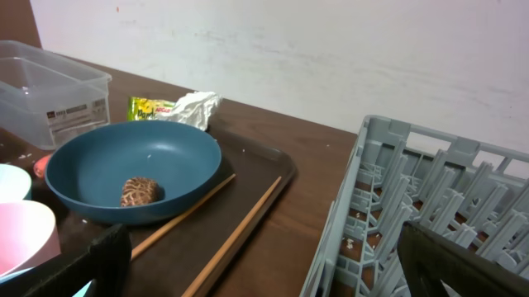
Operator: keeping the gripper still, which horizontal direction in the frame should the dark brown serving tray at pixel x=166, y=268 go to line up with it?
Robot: right
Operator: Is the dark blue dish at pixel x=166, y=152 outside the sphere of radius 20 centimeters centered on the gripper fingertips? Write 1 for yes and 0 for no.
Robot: 1
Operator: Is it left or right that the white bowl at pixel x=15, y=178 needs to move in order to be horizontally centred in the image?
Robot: right
